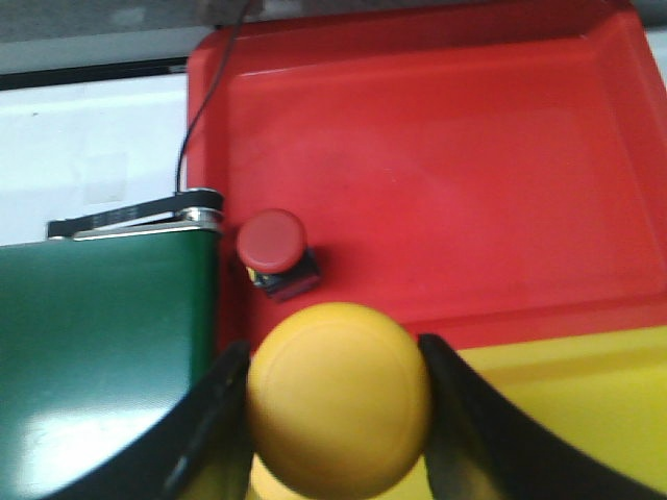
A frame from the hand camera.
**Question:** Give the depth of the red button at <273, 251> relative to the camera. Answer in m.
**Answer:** 0.280 metres

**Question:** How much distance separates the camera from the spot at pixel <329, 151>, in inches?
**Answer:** 15.2 inches

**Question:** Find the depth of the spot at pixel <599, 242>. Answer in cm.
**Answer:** 35.1 centimetres

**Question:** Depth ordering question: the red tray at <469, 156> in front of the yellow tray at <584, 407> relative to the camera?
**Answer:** no

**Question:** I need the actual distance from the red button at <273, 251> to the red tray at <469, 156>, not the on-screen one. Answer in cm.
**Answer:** 17.9 centimetres

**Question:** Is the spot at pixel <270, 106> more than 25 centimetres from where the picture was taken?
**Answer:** yes

